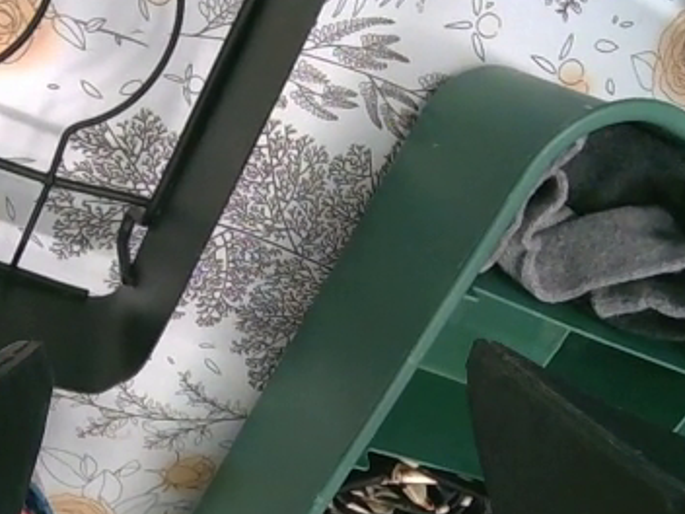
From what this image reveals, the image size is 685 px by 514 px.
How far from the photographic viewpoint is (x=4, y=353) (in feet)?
0.420

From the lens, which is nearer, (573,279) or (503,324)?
(573,279)

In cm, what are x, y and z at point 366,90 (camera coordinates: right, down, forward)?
(0.8, -5.5, 25.3)

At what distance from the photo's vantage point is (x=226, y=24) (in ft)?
0.758

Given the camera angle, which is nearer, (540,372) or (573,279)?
(540,372)

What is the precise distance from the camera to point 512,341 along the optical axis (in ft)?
1.038

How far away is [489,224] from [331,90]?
8.6cm

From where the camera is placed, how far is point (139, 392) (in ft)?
0.923

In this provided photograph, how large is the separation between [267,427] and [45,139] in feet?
0.408

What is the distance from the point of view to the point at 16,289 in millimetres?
238

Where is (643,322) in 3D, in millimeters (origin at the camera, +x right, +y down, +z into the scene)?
(91, 20, 243)

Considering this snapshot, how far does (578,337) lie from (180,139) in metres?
0.178

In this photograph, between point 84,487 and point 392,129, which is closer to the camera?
point 392,129

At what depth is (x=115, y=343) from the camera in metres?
0.212

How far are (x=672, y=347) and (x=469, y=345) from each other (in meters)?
0.075

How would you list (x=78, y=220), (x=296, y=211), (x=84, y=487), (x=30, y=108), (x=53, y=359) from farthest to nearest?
(x=84, y=487) → (x=296, y=211) → (x=78, y=220) → (x=30, y=108) → (x=53, y=359)

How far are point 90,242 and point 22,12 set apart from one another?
76 mm

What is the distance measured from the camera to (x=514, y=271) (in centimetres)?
23.3

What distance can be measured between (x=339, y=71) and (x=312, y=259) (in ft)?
0.223

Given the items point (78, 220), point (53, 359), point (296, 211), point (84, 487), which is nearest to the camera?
point (53, 359)

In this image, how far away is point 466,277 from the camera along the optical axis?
19.3cm

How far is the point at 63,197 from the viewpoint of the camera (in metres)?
0.240

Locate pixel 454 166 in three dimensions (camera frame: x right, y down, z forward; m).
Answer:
(0.031, -0.025, 0.218)
